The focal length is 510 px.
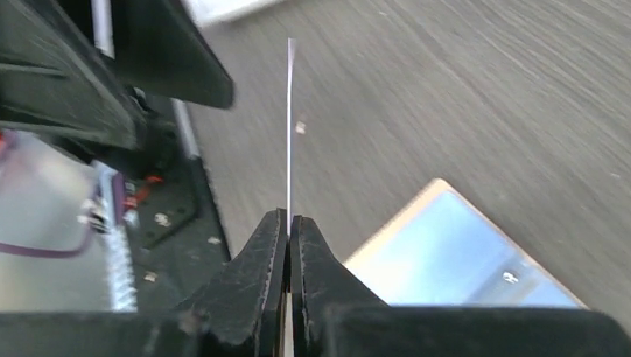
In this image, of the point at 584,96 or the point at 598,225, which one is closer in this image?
the point at 598,225

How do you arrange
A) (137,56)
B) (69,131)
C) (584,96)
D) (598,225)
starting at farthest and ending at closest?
1. (584,96)
2. (598,225)
3. (137,56)
4. (69,131)

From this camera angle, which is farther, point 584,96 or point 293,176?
point 293,176

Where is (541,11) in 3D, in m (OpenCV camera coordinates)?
(0.163, -0.121, 0.365)

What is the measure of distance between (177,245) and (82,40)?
0.295 meters

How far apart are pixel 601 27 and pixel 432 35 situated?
4.74 inches

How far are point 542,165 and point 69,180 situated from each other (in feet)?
1.715

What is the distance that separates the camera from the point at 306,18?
19.88 inches

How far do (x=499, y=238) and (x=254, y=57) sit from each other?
1.052 ft

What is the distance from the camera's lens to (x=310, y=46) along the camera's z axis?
1.578ft

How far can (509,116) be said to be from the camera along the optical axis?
343 millimetres

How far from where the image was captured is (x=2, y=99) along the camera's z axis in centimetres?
19.6

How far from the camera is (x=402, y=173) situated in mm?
366

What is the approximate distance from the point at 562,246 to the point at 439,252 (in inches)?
2.75

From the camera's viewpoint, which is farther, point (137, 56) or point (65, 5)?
point (137, 56)

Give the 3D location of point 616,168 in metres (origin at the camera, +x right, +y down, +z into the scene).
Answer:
(0.172, -0.006, 0.294)

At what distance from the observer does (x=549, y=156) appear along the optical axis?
31.6 cm

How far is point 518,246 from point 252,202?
21.8cm

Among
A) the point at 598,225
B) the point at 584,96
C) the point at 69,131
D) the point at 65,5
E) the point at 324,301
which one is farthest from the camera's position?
the point at 584,96

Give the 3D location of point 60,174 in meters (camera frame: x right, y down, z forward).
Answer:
(-0.321, -0.005, 0.619)

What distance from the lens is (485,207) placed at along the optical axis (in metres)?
0.323

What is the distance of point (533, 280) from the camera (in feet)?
0.935

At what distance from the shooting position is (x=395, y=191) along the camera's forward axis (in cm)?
36.2
